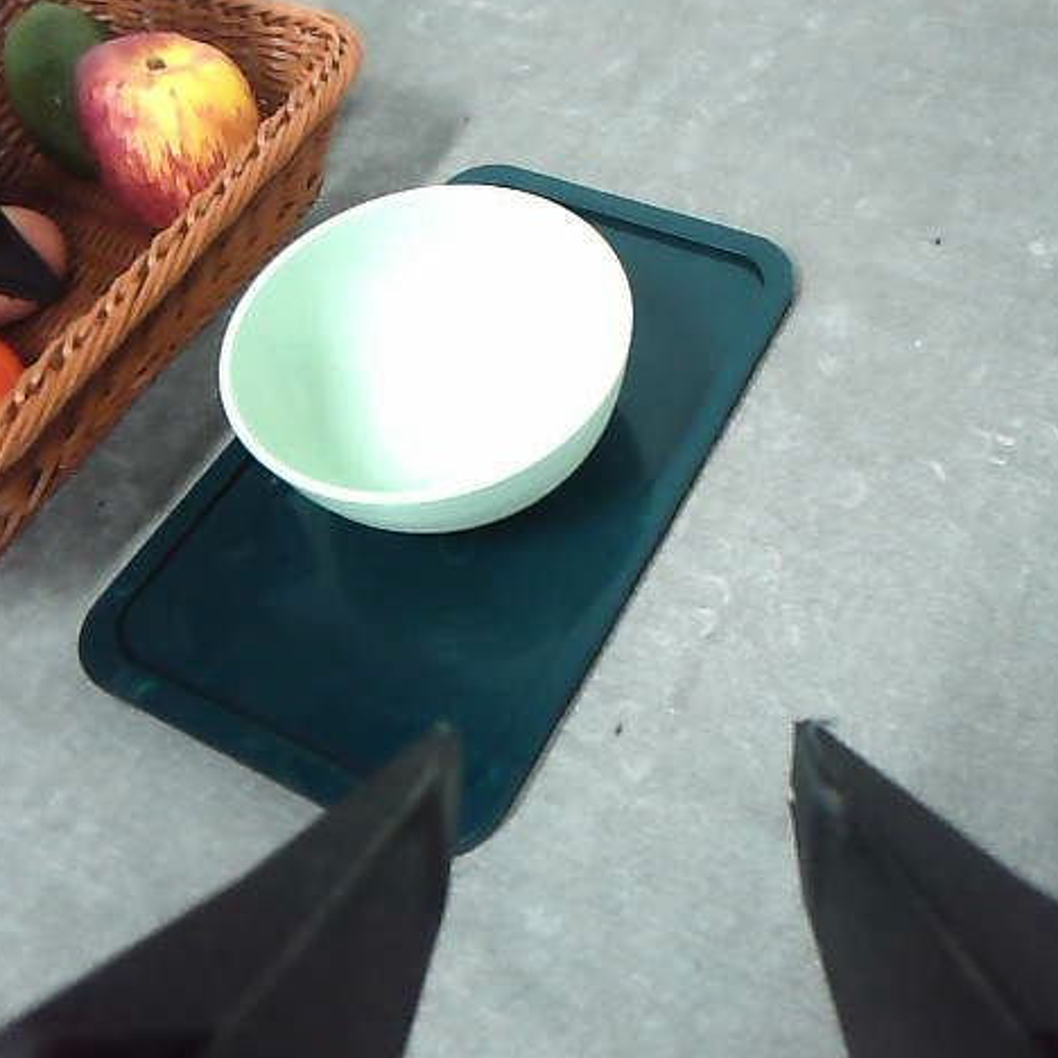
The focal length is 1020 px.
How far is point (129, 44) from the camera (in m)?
0.39
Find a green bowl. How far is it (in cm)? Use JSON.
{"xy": [426, 349], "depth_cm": 38.2}
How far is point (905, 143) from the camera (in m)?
0.45
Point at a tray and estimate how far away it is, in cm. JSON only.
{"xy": [421, 649], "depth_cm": 33.6}
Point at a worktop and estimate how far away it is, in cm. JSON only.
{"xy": [1054, 426], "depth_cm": 36.3}
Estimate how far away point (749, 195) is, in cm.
43.8
